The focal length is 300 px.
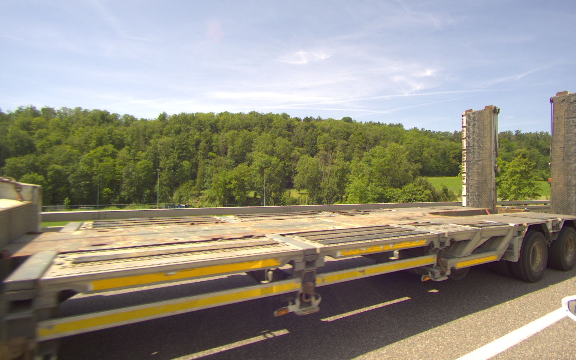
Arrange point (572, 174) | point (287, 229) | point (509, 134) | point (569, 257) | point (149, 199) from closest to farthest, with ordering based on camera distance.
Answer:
point (149, 199) → point (287, 229) → point (569, 257) → point (572, 174) → point (509, 134)

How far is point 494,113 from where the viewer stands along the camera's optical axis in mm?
8157

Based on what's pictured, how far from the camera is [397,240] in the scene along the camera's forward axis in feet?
10.0

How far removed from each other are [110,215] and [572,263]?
307 inches

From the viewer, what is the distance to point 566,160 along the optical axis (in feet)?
22.5

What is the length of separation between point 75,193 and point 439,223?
4089 mm

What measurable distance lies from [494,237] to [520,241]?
768mm

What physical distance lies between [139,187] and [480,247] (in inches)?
170

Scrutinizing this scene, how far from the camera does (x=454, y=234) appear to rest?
356cm

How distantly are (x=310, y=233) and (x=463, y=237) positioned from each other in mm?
2004

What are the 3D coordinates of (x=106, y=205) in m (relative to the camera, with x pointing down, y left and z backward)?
(0.15, 1.22, -1.97)

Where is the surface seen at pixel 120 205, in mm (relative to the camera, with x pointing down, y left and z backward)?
(143, 1106, -1923)

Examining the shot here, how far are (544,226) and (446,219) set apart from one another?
6.55 ft

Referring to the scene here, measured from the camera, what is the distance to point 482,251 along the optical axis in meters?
3.91

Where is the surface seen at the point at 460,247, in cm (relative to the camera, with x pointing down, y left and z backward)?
(83, -225, -390)

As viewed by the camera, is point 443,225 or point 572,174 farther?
point 572,174

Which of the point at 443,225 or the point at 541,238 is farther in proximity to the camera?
the point at 541,238

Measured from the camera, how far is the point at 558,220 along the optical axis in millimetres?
5349

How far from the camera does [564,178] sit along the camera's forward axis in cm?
688

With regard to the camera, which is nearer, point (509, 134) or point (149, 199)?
point (149, 199)

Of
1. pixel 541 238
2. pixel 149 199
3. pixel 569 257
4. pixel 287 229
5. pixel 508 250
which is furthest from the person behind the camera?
pixel 569 257

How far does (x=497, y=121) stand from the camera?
802 centimetres

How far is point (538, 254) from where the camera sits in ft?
16.5
